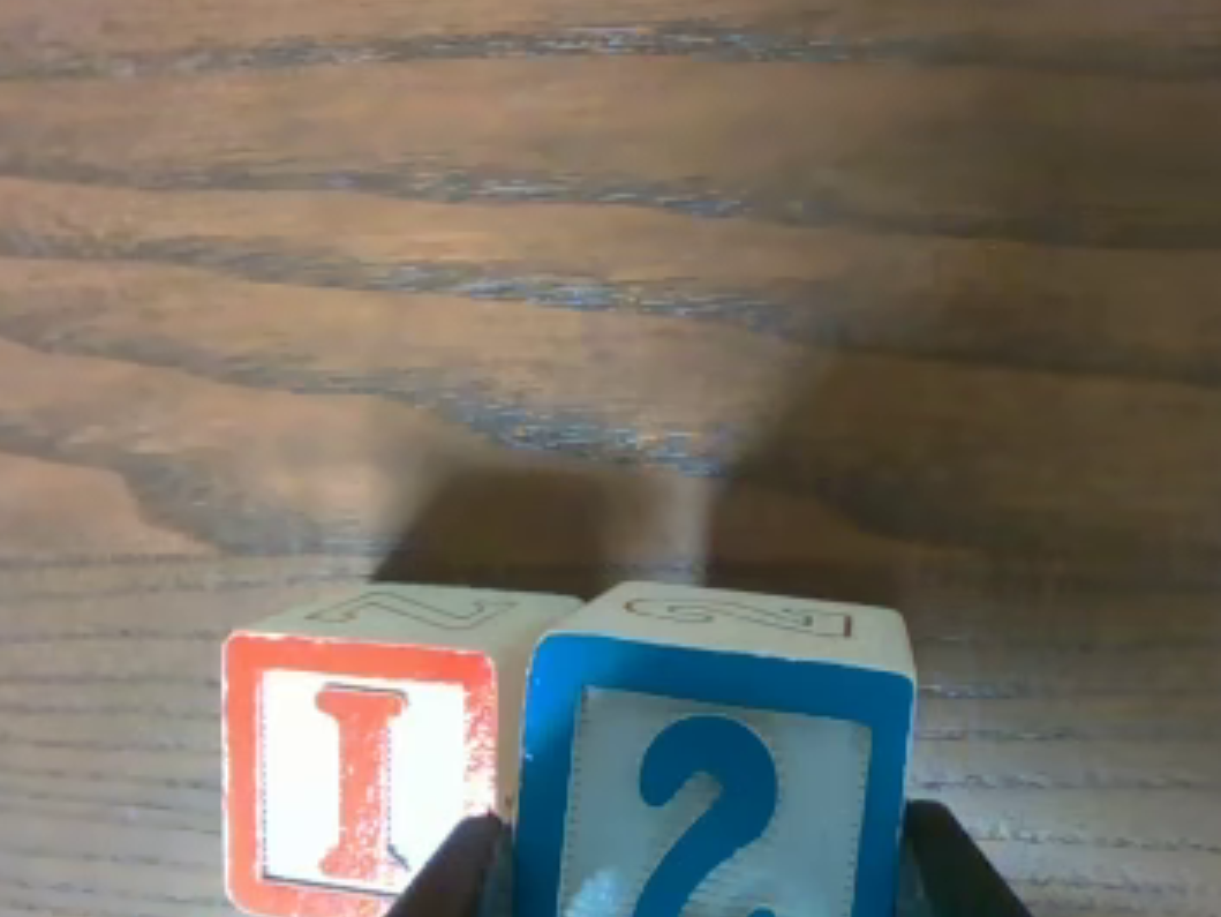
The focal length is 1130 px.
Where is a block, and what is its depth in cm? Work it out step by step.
Position in the image: (717, 721)
Edges: (524, 790), (896, 829)
Size in the image = sqrt((896 - 524)^2 + (829 - 790)^2) = 374 px
True size: about 2.7 cm
Depth = focal length * true size / size in the image = 1130 * 2.7 / 374 = 8.2 cm
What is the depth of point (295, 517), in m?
0.144
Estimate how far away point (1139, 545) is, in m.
0.121
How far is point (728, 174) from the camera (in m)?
0.128
